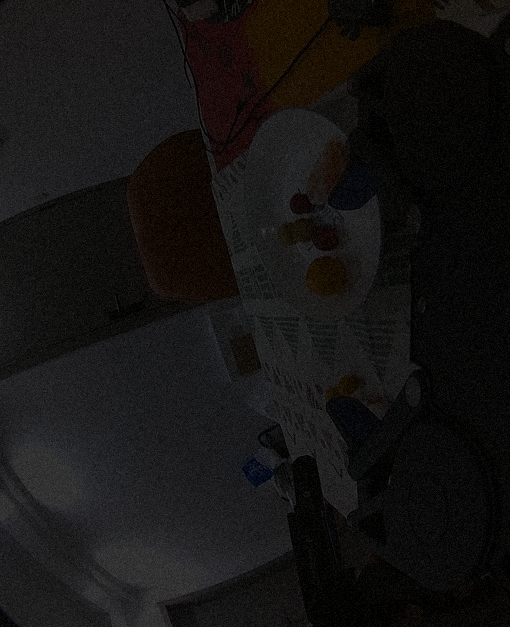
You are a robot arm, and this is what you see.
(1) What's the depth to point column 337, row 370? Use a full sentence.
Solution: In camera coordinates, point column 337, row 370 has a depth of 35.1 centimeters.
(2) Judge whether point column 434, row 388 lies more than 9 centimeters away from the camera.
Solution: No.
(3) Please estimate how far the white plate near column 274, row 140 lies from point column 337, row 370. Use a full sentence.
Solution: Measured point to point, the white plate near column 274, row 140 and point column 337, row 370 are 27.6 centimeters apart.
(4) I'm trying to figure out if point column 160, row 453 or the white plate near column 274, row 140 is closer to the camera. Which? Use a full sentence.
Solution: Between point column 160, row 453 and the white plate near column 274, row 140, the one more in the foreground is the white plate near column 274, row 140.
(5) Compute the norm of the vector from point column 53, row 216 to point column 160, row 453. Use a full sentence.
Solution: Going straight from point column 53, row 216 to point column 160, row 453 covers 164.8 centimeters.
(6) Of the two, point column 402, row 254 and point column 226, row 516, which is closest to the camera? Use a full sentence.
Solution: Looking at point column 402, row 254 and point column 226, row 516, the camera sits closer to point column 402, row 254.
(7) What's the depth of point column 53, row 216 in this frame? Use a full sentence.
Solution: Point column 53, row 216 has a depth from the camera of 135.2 centimeters.
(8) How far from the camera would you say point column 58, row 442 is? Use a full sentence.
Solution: Point column 58, row 442 sits 141.5 centimeters from the camera.
